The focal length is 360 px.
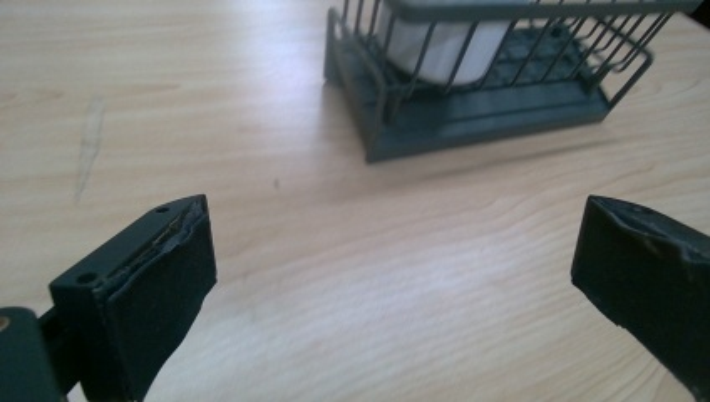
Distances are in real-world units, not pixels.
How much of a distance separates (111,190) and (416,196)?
0.179 m

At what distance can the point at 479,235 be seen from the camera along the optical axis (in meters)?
0.222

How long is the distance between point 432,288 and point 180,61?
9.90 inches

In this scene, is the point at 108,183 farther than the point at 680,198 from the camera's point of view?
No

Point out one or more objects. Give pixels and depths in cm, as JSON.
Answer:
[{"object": "basket", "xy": [503, 108], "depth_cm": 27.8}]

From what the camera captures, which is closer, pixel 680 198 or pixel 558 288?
pixel 558 288

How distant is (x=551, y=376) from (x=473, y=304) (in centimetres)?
4.8

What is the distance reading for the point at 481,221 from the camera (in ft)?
0.750

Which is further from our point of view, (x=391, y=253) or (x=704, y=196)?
(x=704, y=196)

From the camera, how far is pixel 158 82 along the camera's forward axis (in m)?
0.262

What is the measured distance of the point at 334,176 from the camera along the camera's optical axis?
233 millimetres

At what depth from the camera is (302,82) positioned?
28.7 centimetres

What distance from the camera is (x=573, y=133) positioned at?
0.302 m

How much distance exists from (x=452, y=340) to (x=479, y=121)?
161 mm

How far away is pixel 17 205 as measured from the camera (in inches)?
7.44

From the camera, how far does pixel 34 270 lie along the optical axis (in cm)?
17.0

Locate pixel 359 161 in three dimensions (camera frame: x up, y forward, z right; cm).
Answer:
(2.7, 24.5, 0.3)

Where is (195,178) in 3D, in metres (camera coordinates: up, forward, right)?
(0.014, 0.216, -0.096)
